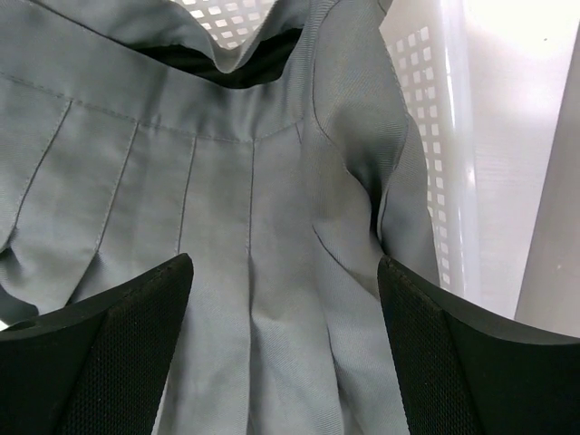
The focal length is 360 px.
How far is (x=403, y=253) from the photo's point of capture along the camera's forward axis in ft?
0.67

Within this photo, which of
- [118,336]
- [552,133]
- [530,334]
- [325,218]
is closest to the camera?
[530,334]

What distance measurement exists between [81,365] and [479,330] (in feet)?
0.27

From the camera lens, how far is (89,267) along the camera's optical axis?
21.1 cm

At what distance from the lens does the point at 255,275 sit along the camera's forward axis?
21.2 centimetres

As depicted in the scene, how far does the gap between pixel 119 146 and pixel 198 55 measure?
76 mm

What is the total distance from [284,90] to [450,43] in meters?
0.11

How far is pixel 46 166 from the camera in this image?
198 millimetres

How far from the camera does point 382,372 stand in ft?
0.67

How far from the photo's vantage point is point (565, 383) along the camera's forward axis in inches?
1.90

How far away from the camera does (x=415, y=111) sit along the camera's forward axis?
0.21 m

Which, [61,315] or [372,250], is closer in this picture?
[61,315]

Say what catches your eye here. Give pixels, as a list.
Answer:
- white mesh basket (435, 136)

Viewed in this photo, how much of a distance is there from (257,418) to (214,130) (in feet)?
0.64

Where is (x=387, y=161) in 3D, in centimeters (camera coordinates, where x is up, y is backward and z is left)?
(2.8, -18.8, -4.7)

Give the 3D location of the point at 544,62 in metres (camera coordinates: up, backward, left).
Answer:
(0.119, -0.273, -0.191)

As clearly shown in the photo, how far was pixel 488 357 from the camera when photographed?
0.202 ft

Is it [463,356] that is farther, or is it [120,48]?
[120,48]
